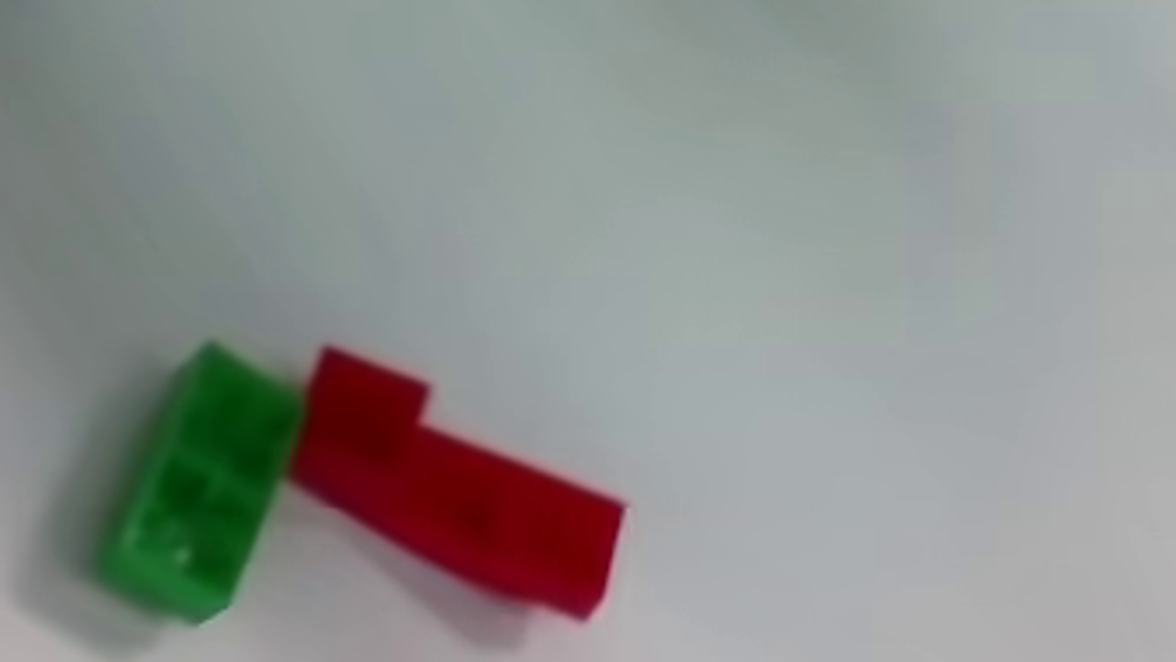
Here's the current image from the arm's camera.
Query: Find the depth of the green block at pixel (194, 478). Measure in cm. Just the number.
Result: 26
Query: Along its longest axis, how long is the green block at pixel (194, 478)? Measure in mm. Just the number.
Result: 33
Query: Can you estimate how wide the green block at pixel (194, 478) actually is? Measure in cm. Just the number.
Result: 2
